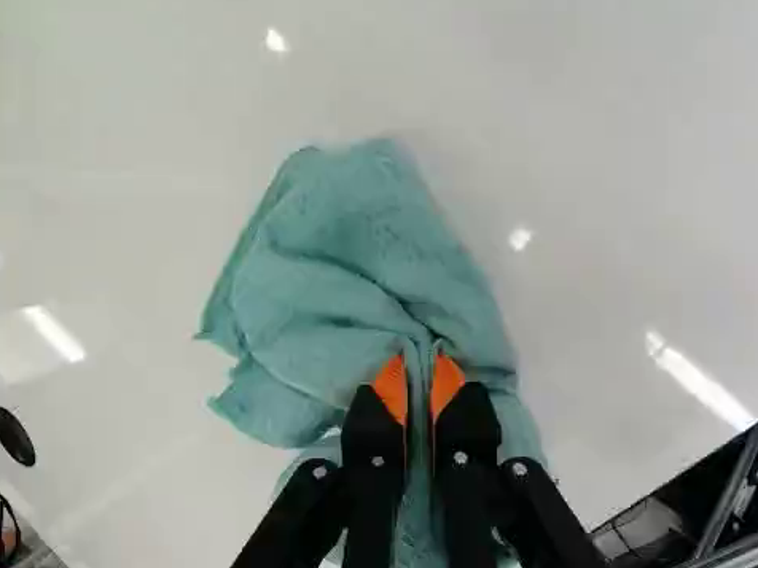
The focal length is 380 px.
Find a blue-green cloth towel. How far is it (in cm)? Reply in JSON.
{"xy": [346, 274], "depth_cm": 19.5}
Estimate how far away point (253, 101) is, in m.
0.219
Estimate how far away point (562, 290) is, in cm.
19.0
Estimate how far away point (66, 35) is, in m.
0.255
